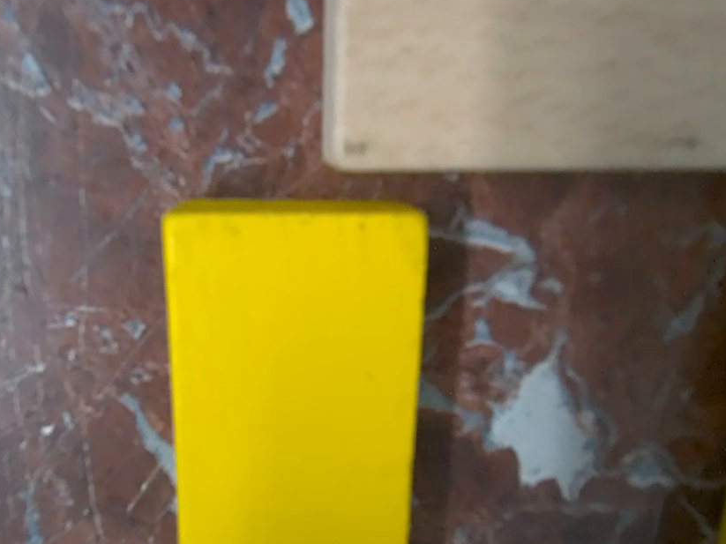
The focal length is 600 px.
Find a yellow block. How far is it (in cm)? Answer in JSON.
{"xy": [295, 284], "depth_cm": 6.8}
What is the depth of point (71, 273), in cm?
8.1
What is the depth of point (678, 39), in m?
0.062
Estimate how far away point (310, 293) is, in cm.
6.9
